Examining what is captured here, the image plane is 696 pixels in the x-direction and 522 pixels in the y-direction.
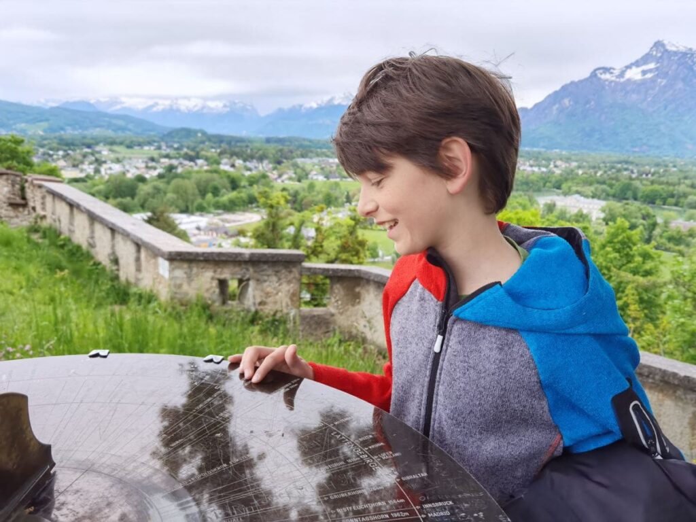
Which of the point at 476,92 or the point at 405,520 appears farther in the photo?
the point at 476,92

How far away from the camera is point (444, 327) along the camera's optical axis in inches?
61.7

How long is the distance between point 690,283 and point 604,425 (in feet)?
11.4

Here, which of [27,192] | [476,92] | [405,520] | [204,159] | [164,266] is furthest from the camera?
[204,159]

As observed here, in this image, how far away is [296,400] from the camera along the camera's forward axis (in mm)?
1664

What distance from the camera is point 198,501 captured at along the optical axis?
4.01ft

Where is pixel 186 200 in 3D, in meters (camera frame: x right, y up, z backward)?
(-3.39, 1.28, -12.60)

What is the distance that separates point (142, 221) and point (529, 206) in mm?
4300

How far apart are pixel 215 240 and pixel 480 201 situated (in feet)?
26.6

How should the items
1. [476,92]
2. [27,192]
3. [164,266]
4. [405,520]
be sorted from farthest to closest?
1. [27,192]
2. [164,266]
3. [476,92]
4. [405,520]

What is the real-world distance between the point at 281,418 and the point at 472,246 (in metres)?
0.68

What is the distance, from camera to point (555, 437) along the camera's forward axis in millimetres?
1416

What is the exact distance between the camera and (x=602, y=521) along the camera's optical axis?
125 centimetres

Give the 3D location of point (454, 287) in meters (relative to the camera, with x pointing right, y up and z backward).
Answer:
(0.28, -0.07, -1.60)

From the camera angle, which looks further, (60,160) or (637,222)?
(60,160)

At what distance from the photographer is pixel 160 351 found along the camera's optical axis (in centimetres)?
375

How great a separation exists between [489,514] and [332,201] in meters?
7.99

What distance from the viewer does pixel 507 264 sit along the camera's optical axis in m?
1.60

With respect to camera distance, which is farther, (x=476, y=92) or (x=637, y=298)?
(x=637, y=298)

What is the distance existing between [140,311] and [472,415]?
3654mm

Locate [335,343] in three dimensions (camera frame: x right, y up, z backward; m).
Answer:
(-0.11, -0.70, -5.10)

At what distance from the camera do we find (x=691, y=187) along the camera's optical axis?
5398 mm

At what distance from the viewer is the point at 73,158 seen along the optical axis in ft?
68.2
